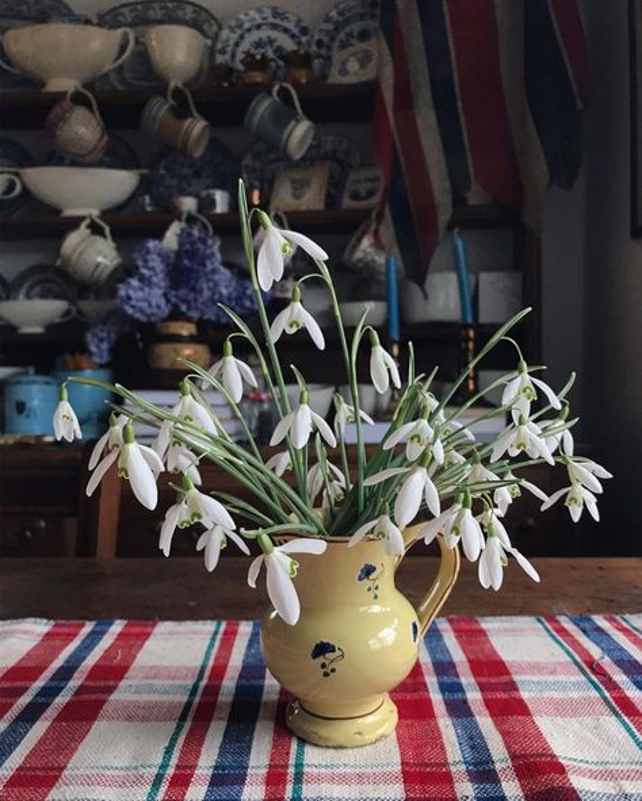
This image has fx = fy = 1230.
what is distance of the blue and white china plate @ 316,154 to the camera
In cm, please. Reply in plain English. By my estimate, the blue and white china plate @ 316,154 is 178 cm from the camera.
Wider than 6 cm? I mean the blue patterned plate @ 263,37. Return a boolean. True
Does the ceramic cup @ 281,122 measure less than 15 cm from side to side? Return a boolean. True
